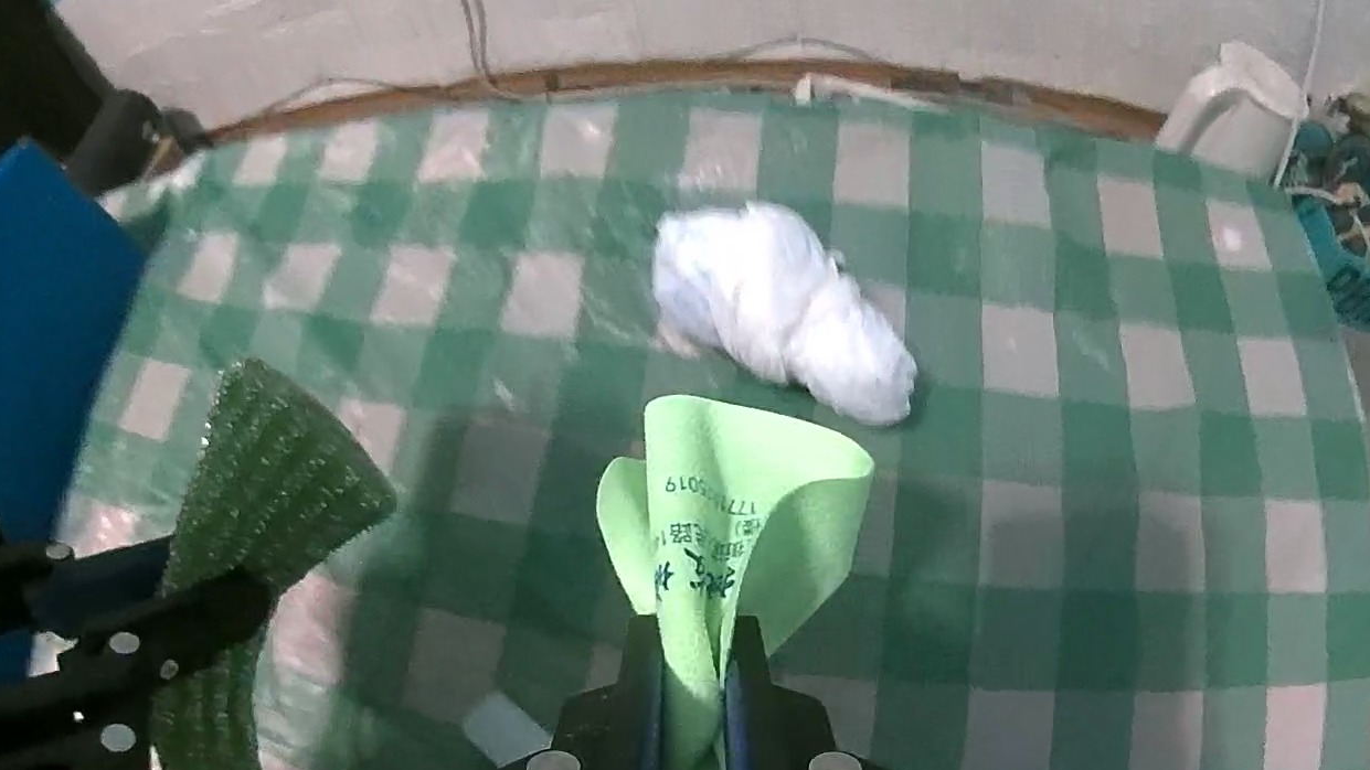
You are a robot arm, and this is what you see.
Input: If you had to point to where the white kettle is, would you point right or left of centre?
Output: Right
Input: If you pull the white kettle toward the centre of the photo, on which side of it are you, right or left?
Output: Left
